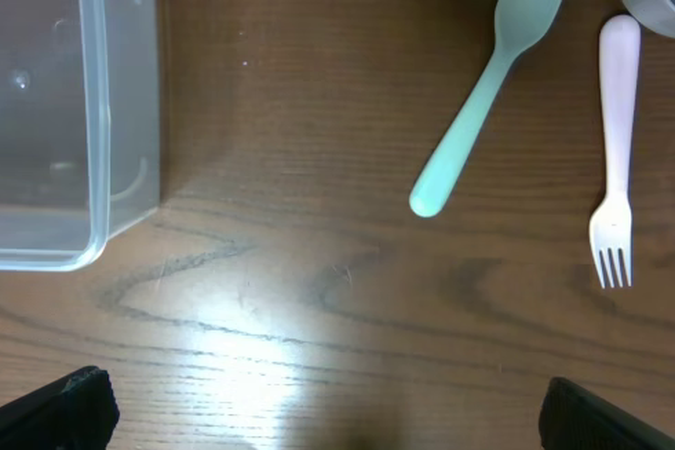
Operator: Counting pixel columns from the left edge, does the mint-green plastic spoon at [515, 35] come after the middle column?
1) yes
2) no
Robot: 1) yes
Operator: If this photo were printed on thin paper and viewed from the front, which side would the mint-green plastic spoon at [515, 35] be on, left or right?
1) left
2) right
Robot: 2) right
